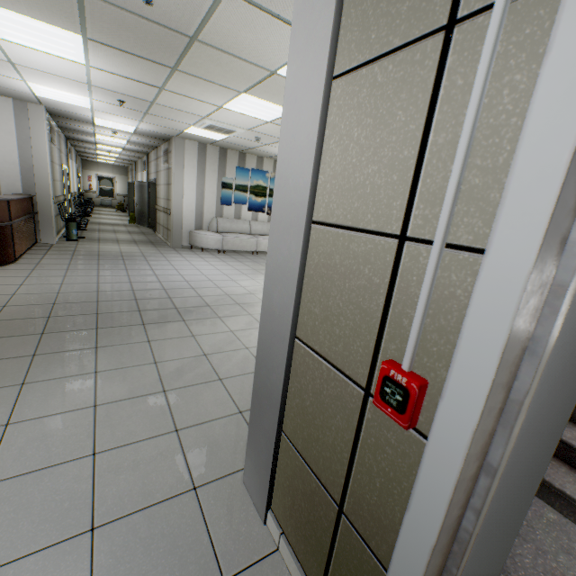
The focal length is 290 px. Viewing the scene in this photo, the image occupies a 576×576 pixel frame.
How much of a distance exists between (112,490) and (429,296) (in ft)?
6.49

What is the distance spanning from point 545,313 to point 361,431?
0.63 m

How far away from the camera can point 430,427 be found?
0.76 m

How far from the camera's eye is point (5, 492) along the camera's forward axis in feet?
5.08

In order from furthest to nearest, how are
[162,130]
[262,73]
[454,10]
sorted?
[162,130], [262,73], [454,10]

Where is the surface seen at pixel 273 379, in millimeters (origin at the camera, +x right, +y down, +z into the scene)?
(-73, 446, 1407)

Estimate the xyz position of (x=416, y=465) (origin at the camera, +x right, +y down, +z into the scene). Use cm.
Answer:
(35, 49, 80)

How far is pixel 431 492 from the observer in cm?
73

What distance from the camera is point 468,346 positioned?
0.65 meters

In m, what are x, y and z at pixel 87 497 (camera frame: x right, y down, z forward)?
(-1.10, 1.15, 1.58)

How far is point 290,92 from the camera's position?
1197 mm

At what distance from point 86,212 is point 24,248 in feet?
31.7

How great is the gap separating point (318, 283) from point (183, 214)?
29.8 ft

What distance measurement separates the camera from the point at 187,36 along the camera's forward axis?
10.2 feet

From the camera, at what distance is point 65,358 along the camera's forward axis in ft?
9.12

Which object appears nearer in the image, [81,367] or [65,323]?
[81,367]

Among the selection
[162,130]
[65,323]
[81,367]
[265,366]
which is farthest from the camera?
[162,130]

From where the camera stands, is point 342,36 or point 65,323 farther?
point 65,323

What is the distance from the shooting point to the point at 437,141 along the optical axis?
2.34 ft

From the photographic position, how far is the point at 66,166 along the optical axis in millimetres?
10898

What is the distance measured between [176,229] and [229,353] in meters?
7.09

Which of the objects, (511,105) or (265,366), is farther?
(265,366)

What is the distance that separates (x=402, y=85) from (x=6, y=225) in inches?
280
